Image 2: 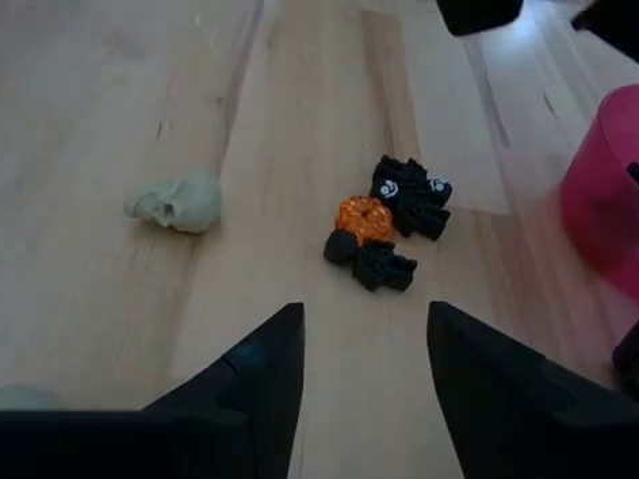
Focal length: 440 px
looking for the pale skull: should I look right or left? Left.
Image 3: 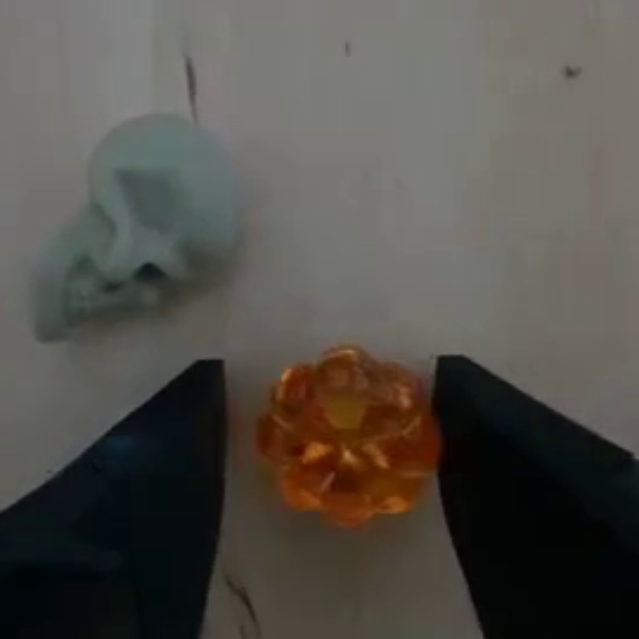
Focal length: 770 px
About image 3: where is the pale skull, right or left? Left.
